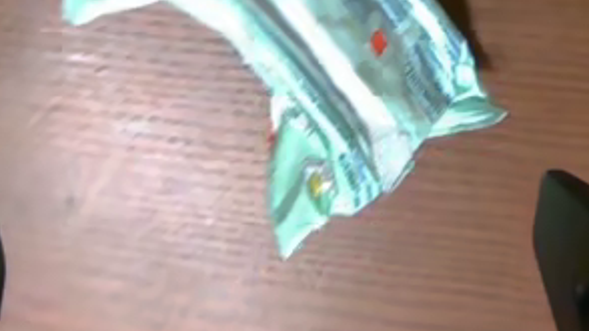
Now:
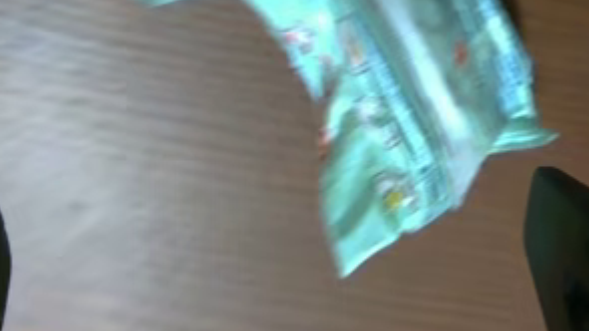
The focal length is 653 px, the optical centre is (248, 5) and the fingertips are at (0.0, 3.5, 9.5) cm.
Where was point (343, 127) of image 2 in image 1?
[282, 119]
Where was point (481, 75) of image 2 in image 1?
[410, 61]
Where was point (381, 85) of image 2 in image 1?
[287, 80]
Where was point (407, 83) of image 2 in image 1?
[318, 76]
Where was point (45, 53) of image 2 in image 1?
[24, 67]
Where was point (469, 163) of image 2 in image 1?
[398, 147]
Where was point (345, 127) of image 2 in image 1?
[283, 119]
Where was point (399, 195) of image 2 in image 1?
[319, 181]
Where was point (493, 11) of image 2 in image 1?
out of view
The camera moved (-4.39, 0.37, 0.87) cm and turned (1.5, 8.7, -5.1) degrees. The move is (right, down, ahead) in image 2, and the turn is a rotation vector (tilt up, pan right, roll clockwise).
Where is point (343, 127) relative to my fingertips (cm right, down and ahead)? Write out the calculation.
Match in image 1: (282, 119)
Lens distortion: small
With the camera's turn undone = (282, 119) rotated by (-1.5, -8.7, 5.1) degrees = (171, 135)
Disparity in x = 171 − 343 = -172 px
Pixels from centre = 171 − 248 = -77 px
Depth = (focal length × move right − pixels from centre × move ahead) / disparity = (653 × (-4.39) − (-77) × 0.87) / (-172) = (-2866.67 − (-66.99)) / (-172) = -2799.68 / (-172) = 16.3 cm
Right of the camera = (x − centre x) × depth / focal length = (343 − 248) × 16.3 / 653 = 2.4 cm
Down from the camera = (y − centre y) × depth / focal length = (127 − 5) × 16.3 / 653 = 3.0 cm
From the fingertips = (right, down, depth) − fingertips = (2.4, 3.0, 16.3) − (0.0, 3.5, 9.5) = (2.4, -0.5, 6.8) cm
Between the fingers? no
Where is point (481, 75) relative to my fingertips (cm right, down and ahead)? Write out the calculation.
Match in image 1: (410, 61)
Lens distortion: small
With the camera's turn undone = (410, 61) rotated by (-1.5, -8.7, 5.1) degrees = (302, 86)
Disparity in x = 302 − 481 = -179 px
Pixels from centre = 302 − 248 = 54 px
Depth = (focal length × move right − pixels from centre × move ahead) / disparity = (653 × (-4.39) − 54 × 0.87) / (-179) = (-2866.67 − 46.98) / (-179) = -2913.65 / (-179) = 16.3 cm
Right of the camera = (x − centre x) × depth / focal length = (481 − 248) × 16.3 / 653 = 5.8 cm
Down from the camera = (y − centre y) × depth / focal length = (75 − 5) × 16.3 / 653 = 1.7 cm
From the fingertips = (right, down, depth) − fingertips = (5.8, 1.7, 16.3) − (0.0, 3.5, 9.5) = (5.8, -1.8, 6.8) cm
Between the fingers? no
